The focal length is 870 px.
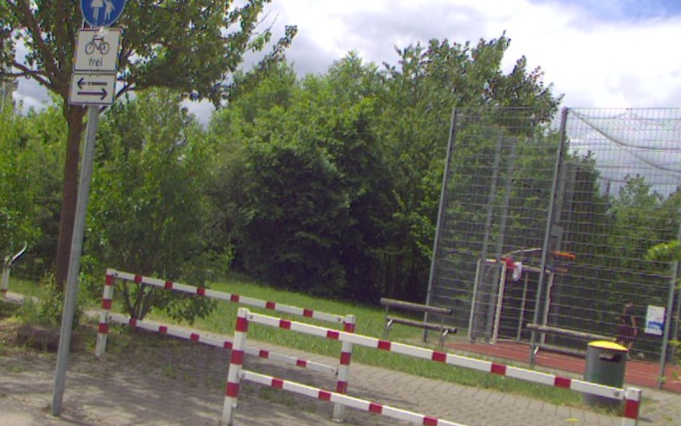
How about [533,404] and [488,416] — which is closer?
[488,416]

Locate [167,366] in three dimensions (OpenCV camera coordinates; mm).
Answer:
(-1853, 1579, 9114)

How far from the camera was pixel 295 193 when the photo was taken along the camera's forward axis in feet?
98.7

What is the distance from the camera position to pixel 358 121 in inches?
1157

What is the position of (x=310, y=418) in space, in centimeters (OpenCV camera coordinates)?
(-27, 175, 764)

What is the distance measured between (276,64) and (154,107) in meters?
18.8

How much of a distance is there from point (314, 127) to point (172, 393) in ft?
75.2

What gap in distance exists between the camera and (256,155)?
28.8 meters

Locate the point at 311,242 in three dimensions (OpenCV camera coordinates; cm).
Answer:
(-103, 96, 2917)

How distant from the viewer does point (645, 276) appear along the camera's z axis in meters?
29.0

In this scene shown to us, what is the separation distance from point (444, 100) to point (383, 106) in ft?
15.8

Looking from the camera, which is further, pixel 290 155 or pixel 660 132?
pixel 290 155

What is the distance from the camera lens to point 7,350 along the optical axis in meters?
8.45

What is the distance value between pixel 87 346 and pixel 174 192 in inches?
81.3

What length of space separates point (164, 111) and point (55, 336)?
66.0 ft

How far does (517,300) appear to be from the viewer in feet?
83.3

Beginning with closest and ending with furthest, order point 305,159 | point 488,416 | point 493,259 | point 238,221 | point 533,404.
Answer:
point 488,416
point 533,404
point 493,259
point 305,159
point 238,221

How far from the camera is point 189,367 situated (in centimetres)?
934

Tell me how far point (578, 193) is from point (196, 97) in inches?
745

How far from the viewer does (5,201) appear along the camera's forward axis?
414 inches

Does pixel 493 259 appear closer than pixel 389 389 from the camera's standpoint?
No

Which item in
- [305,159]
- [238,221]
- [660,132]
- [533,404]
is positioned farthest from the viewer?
[238,221]

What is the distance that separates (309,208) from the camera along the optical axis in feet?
95.7
